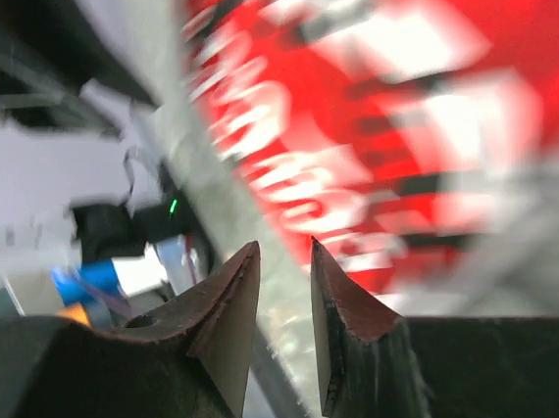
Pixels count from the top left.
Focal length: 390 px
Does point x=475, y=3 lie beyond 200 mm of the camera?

nope

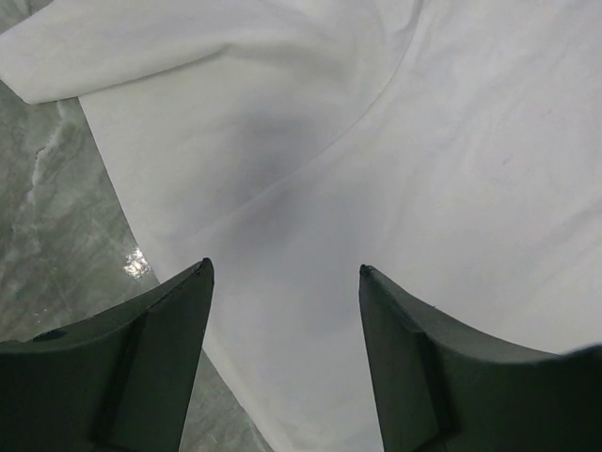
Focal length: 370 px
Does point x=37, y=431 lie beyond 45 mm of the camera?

yep

